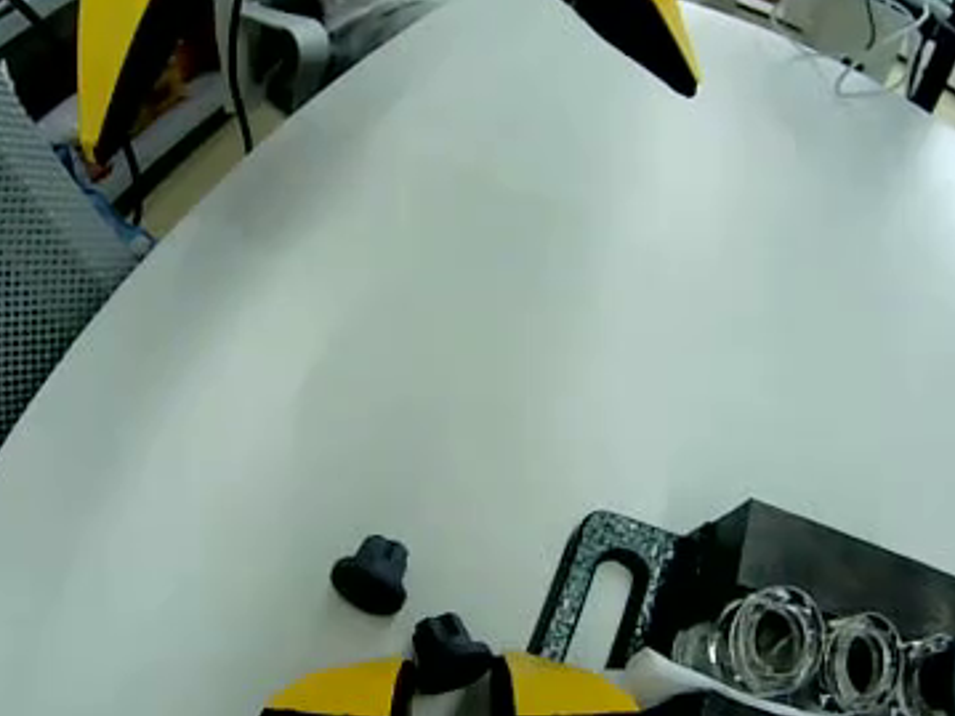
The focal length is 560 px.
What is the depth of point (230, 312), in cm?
18.6
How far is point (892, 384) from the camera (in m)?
0.171
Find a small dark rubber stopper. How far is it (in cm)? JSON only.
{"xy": [368, 578], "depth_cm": 12.5}
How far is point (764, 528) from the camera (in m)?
0.100
